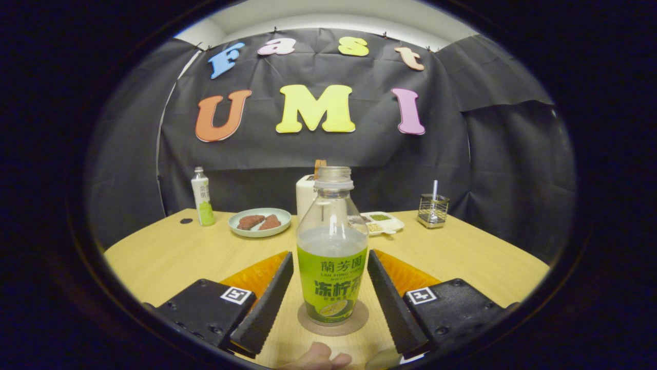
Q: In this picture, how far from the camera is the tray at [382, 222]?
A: 45.8 cm.
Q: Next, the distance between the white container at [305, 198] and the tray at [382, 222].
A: 25.2 cm.
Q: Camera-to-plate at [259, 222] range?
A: 47.0 cm.
